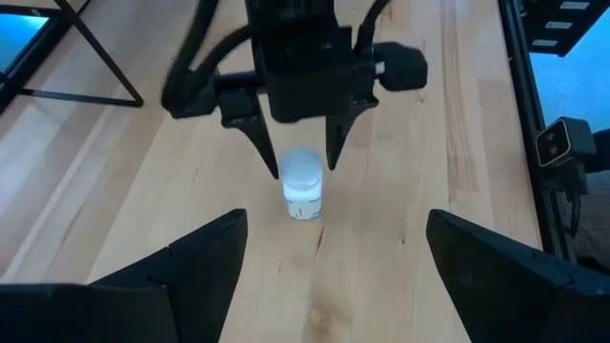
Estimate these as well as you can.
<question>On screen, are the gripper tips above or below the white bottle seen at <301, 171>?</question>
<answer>Below</answer>
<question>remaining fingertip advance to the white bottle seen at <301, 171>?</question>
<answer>167 millimetres</answer>
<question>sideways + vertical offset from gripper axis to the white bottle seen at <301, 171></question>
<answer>Left by 16 millimetres, down by 38 millimetres</answer>
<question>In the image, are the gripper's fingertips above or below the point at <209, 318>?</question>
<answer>Above</answer>
